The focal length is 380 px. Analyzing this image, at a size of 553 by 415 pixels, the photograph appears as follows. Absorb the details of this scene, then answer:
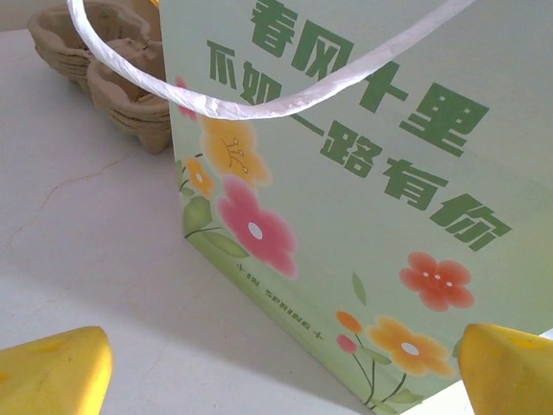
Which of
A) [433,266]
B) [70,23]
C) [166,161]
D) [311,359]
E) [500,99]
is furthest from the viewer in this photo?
[70,23]

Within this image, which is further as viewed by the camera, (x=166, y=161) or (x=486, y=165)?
(x=166, y=161)

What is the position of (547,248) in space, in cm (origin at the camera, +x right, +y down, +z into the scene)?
(8.0, 1.2, 11.0)

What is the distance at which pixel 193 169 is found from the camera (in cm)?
25.1

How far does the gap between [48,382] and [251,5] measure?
135mm

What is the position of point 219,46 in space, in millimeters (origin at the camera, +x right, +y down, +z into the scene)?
(-25, -72, 167)

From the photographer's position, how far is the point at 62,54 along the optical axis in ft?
1.19

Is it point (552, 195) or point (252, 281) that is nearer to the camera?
point (552, 195)

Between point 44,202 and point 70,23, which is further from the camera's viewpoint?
point 70,23

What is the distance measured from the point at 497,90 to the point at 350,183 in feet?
0.21

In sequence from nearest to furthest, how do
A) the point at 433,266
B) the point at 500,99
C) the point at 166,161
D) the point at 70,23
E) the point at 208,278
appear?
the point at 500,99 < the point at 433,266 < the point at 208,278 < the point at 166,161 < the point at 70,23

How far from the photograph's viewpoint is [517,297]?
0.13m

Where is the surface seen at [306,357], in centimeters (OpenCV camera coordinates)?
(2.2, 10.9, 27.5)

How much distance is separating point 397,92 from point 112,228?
10.83 inches

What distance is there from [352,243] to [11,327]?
0.24 m

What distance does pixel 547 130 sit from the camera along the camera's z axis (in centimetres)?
9.4

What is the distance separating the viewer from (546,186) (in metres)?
0.10

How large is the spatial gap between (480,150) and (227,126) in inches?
4.87

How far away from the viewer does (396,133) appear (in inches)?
4.94

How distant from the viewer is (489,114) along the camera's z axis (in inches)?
4.02

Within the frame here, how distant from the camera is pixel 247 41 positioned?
153 mm

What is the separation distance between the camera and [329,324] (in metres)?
0.23

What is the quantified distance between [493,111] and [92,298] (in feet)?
0.92
